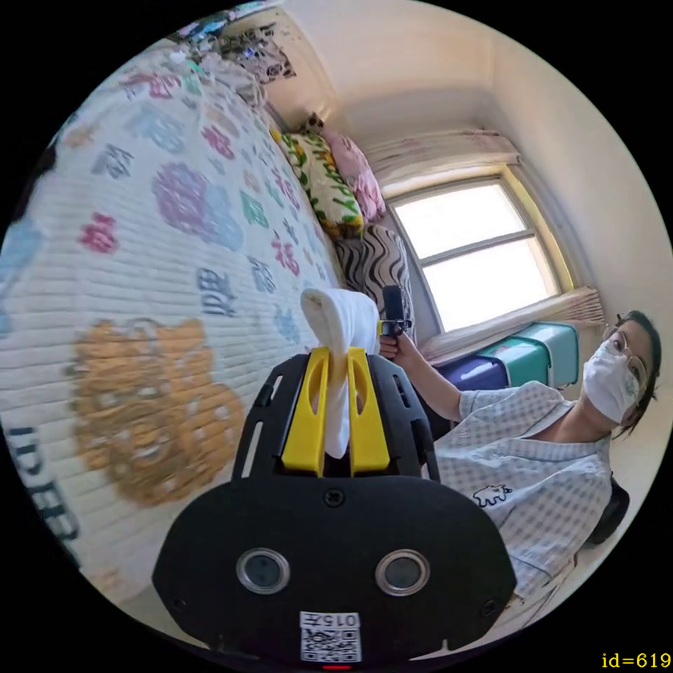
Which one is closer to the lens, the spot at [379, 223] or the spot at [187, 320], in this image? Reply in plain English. The spot at [187, 320] is closest.
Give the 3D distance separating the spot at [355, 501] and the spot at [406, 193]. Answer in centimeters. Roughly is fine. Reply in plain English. ~205cm
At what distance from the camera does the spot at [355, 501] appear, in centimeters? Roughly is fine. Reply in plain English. 4cm, roughly.
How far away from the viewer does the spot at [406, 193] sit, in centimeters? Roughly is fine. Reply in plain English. About 142cm.
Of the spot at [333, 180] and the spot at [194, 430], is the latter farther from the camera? nope
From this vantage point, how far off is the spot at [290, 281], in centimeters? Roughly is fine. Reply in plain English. The depth is 40cm.
